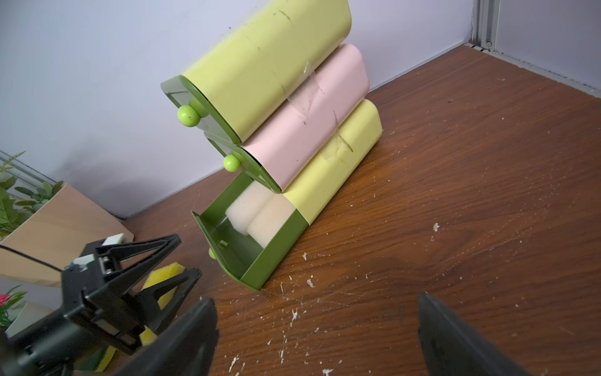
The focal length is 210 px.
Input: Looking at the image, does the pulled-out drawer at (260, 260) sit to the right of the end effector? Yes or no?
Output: No.
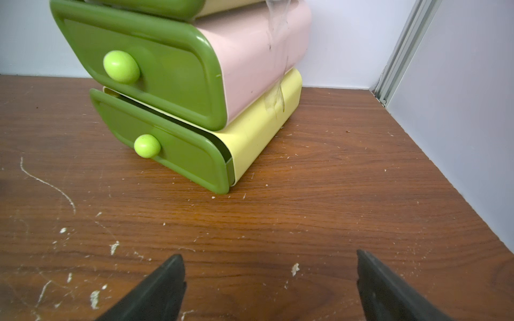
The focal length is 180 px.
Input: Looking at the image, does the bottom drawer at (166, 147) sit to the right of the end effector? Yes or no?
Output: No.
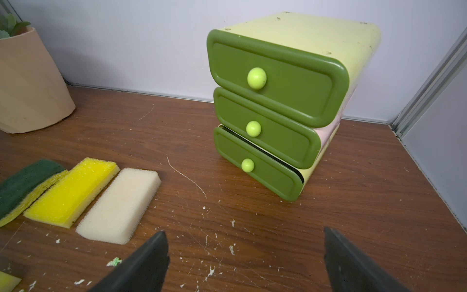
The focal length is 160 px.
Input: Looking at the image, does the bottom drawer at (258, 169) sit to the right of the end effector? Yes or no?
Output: Yes.
